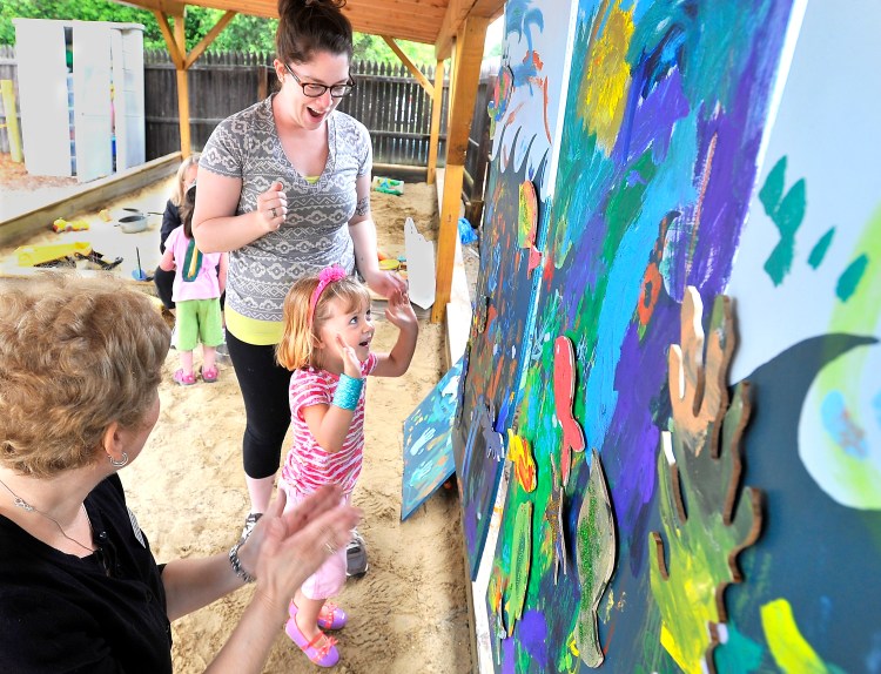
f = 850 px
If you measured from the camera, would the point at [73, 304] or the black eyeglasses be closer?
The point at [73, 304].

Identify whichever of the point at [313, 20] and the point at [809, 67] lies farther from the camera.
The point at [313, 20].

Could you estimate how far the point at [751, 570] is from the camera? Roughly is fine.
825 millimeters.

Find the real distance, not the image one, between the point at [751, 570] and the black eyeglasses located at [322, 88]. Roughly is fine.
1274 millimeters.

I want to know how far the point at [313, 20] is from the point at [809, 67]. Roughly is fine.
1132 millimeters.

